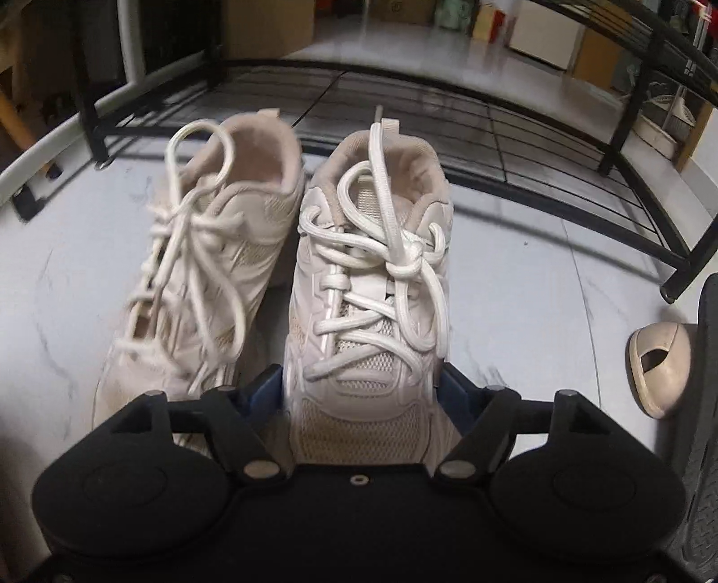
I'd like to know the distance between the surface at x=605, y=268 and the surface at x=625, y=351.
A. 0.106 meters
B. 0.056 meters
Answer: A
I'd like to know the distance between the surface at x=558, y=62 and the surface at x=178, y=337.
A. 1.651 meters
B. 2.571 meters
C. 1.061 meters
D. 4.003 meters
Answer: B
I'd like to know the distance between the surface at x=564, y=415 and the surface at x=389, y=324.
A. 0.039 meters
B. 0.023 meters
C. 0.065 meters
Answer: C
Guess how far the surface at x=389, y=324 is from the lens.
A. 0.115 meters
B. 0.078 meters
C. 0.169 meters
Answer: A
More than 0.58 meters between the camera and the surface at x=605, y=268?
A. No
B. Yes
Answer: A
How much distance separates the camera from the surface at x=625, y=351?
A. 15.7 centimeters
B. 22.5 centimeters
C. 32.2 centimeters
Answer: B
